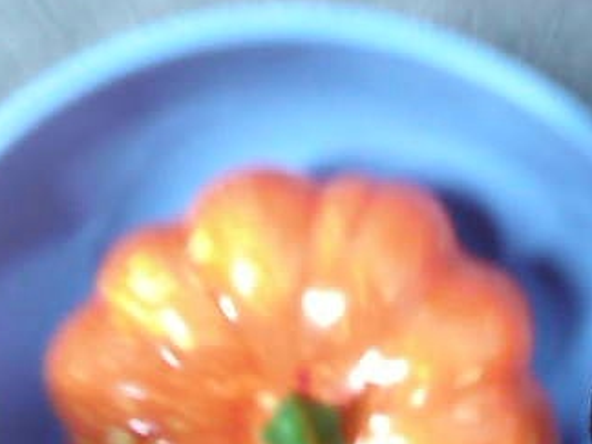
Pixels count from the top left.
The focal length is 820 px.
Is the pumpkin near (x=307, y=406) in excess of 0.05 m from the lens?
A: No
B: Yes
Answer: B
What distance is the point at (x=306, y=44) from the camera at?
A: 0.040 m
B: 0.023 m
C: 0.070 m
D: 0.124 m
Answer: D
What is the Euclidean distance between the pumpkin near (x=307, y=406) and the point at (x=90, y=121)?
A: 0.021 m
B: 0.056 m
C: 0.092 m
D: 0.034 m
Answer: B
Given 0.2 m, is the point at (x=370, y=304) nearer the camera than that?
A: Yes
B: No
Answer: A
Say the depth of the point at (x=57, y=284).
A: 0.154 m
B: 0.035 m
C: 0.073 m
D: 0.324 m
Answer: A
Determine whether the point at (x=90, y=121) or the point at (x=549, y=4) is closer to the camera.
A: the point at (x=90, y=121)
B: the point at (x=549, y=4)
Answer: A
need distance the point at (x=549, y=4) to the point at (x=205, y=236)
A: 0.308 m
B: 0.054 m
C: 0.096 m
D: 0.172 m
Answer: C
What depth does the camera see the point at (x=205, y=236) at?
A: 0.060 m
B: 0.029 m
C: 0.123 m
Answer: C
